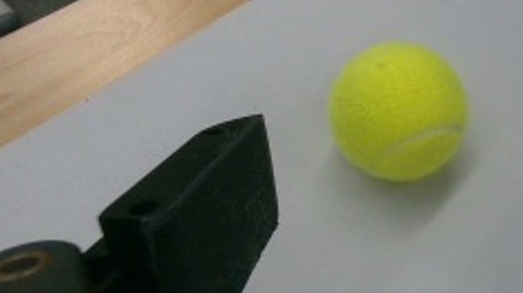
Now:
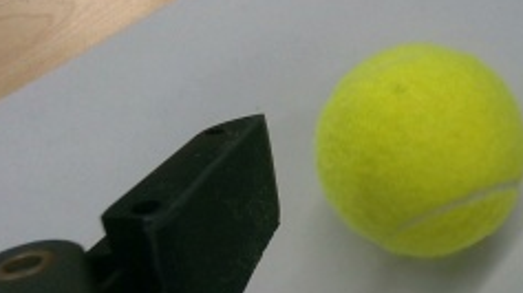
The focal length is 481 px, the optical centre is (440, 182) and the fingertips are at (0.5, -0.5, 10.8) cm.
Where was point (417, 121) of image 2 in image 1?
[392, 84]
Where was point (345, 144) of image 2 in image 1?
[349, 100]
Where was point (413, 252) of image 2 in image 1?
[391, 175]
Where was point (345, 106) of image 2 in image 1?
[348, 78]
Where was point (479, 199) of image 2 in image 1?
[433, 133]
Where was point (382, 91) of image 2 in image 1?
[371, 67]
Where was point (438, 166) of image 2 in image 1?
[405, 110]
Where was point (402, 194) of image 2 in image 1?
[384, 129]
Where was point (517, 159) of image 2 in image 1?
[458, 111]
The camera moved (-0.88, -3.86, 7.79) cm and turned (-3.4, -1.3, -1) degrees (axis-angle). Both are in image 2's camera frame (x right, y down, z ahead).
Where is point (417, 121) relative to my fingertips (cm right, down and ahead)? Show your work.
Match in image 1: (392, 84)
Lens distortion: small
With the camera's turn undone = (392, 84) rotated by (3.4, 1.3, 1) degrees = (404, 53)
Shift in y = 53 - 121 = -68 px
Pixels from centre = 53 - 182 = -129 px
Depth = (focal length * move down - pixels from centre * move ahead) / shift = (481 * (-3.86) - (-129) * 7.79) / (-68) = (-1856.66 - (-1004.91)) / (-68) = -851.75 / (-68) = 12.5 cm
Right of the camera = (x - centre x) * depth / focal length = (417 - 440) * 12.5 / 481 = -0.6 cm
Down from the camera = (y - centre y) * depth / focal length = (121 - 182) * 12.5 / 481 = -1.6 cm
Offset = (right, down, depth) - fingertips = (-0.6, -1.6, 12.5) - (0.5, -0.5, 10.8) = (-1.1, -1.1, 1.7) cm
Would closing now pinch that exact spot? no
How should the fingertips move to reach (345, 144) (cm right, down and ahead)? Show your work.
Match in image 1: (349, 100)
Lens distortion: small
With the camera's turn undone = (349, 100) rotated by (3.4, 1.3, 1) degrees = (361, 69)
Shift in y = 69 - 144 = -75 px
Pixels from centre = 69 - 182 = -113 px
Depth = (focal length * move down - pixels from centre * move ahead) / shift = (481 * (-3.86) - (-113) * 7.79) / (-75) = (-1856.66 - (-880.27)) / (-75) = -976.39 / (-75) = 13.0 cm
Right of the camera = (x - centre x) * depth / focal length = (345 - 440) * 13.0 / 481 = -2.6 cm
Down from the camera = (y - centre y) * depth / focal length = (144 - 182) * 13.0 / 481 = -1.0 cm
Offset = (right, down, depth) - fingertips = (-2.6, -1.0, 13.0) - (0.5, -0.5, 10.8) = (-3.1, -0.5, 2.2) cm
Would closing now pinch that exact spot? no
